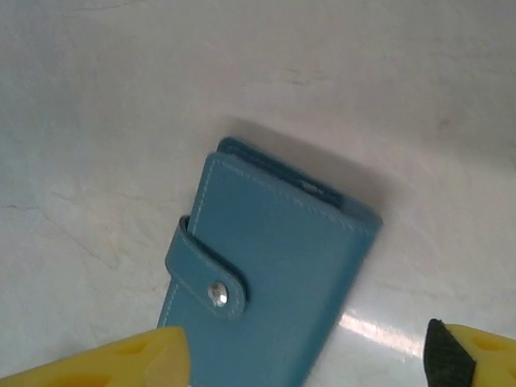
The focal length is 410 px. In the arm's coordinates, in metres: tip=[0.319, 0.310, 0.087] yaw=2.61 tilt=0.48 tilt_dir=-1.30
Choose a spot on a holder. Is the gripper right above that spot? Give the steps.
Holder: at (271, 306)
Going straight down, the gripper lands at: (365, 268)
Offset right in the image ≈ -0.036 m
Offset up in the image ≈ -0.018 m
Image right, in the arm's axes = (cos(yaw), sin(yaw)) = (cos(2.61), sin(2.61)) = (-0.862, 0.507)
Image up, in the arm's axes = (-sin(yaw), cos(yaw)) = (-0.507, -0.862)
Move = offset right × image right + offset up × image up = -0.036 × (-0.862, 0.507) + (-0.018) × (-0.507, -0.862) = (0.040, -0.003) m
Goal = tip + move = (0.319, 0.310) + (0.040, -0.003) = (0.359, 0.307) m
Length of the move = √(0.040² + (-0.003)²) = 0.040 m
Lined up (within 0.02 m)? 0.040 ≥ 0.02, so no
